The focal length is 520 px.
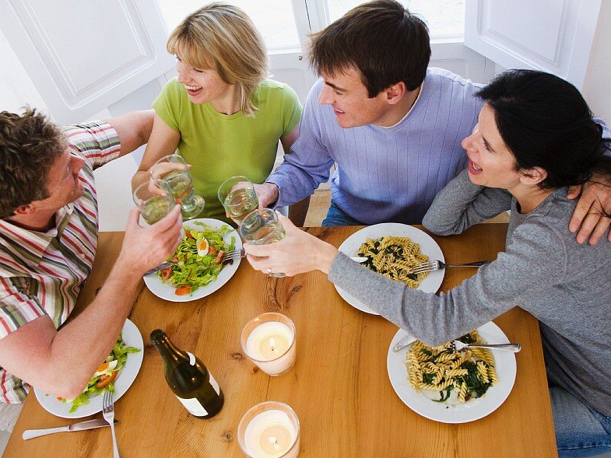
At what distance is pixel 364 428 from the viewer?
115 centimetres

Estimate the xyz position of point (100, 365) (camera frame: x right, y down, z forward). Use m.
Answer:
(-0.51, 0.34, 1.33)

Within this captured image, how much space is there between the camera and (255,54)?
71.5 inches

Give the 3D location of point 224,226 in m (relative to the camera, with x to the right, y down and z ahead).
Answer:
(-0.26, -0.01, 1.69)

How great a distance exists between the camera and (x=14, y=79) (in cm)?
253

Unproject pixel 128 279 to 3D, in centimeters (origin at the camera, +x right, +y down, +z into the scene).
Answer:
(-46, 13, 136)

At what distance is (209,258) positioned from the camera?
154 cm

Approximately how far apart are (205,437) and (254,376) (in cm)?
17

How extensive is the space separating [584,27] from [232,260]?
154cm

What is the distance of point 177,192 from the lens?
1.49m

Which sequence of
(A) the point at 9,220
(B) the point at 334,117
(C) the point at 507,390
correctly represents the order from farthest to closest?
(B) the point at 334,117 → (A) the point at 9,220 → (C) the point at 507,390

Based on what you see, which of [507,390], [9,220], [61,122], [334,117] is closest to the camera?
[507,390]

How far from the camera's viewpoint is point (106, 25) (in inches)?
99.1

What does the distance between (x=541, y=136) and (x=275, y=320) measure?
75 centimetres

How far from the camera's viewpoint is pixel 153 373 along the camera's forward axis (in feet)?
4.41

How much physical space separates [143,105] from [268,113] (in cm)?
136

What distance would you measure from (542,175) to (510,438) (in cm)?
59

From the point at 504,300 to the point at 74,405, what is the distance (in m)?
1.05

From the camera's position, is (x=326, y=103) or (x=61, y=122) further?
(x=61, y=122)

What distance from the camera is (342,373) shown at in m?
1.25

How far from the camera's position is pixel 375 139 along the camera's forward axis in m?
1.75

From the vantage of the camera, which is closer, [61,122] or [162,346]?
[162,346]

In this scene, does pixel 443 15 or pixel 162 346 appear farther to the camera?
pixel 443 15
